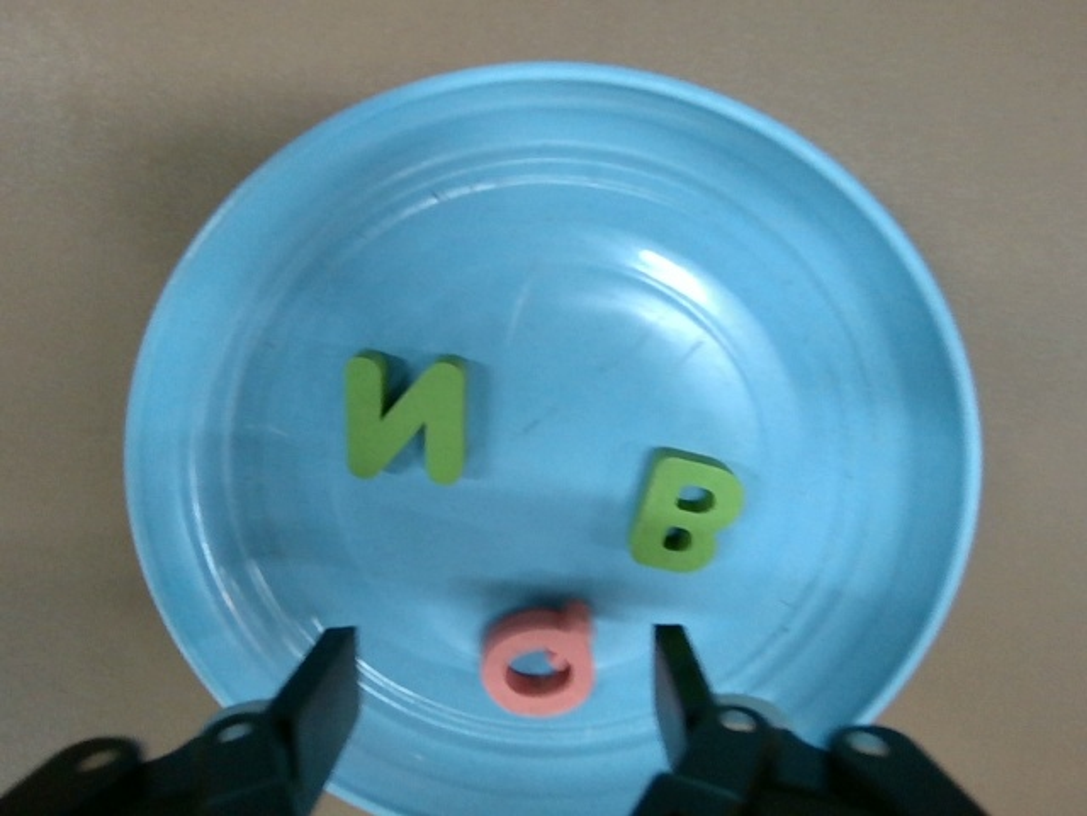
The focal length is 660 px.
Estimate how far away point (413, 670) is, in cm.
18.4
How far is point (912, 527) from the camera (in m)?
0.15
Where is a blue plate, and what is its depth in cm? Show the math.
Location: (816, 340)
Endpoints: (149, 586), (937, 291)
Size in pixels = sqrt((937 - 149)^2 + (586 - 291)^2) = 841 px
True size ≈ 19.0 cm
Depth = focal length * true size / size in pixels = 660 * 19.0 / 841 = 14.9 cm
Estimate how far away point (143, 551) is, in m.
0.16
